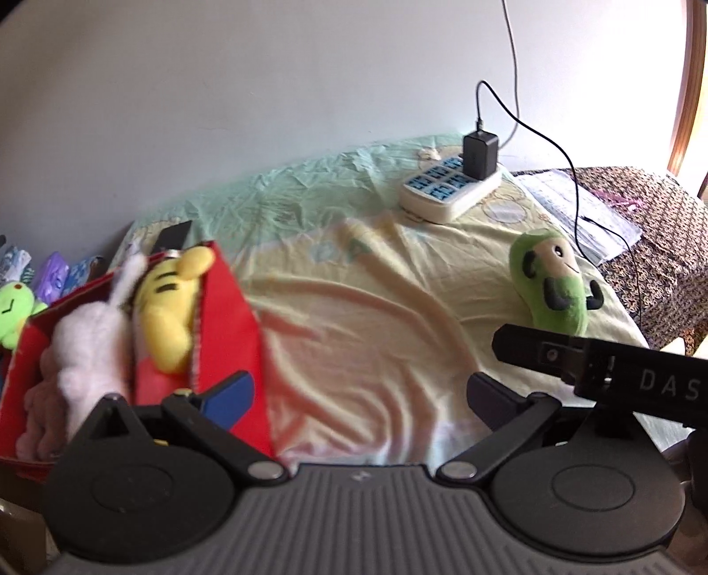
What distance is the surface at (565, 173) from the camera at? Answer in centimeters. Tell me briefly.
The distance between the lens and the surface at (565, 173) is 68.9 cm.
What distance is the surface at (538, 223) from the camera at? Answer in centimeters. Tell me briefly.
The distance between the lens and the surface at (538, 223) is 41.0 cm.
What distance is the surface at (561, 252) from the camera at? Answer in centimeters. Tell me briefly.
The distance between the lens and the surface at (561, 252) is 27.9 cm.
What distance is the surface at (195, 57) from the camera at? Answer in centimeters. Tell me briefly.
The distance between the lens and the surface at (195, 57) is 41.2 cm.
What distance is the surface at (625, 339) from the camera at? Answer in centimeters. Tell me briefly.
The distance between the lens and the surface at (625, 339) is 27.3 cm.
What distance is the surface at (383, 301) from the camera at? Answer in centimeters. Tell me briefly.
The distance between the lens and the surface at (383, 301) is 35.1 cm.
